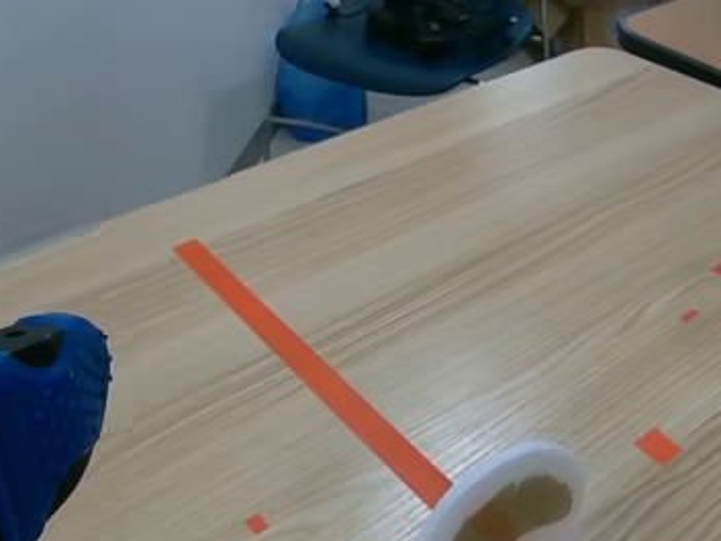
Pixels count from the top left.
The distance from the camera to the point at (481, 421) is 44.3cm.
From where the picture was taken, the point at (254, 282) is about 54.3cm away.
The distance between the lens and the point at (717, 211) is 61.3cm.
From the lens, the point at (599, 31) is about 255.9cm away.
The z-distance from the camera to the point at (460, 527) is 30.2cm.
distance from the point at (481, 421) to the point at (544, 448) is roughly 14.0cm
The estimated depth of the point at (231, 354) from the camera is 48.7cm.
